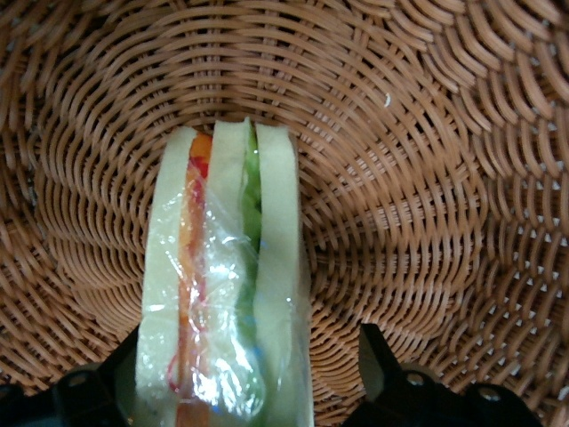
(1) Does the basket at pixel (423, 107) appear on the left or right relative to the tool tip?
Solution: Pretty sure it's right.
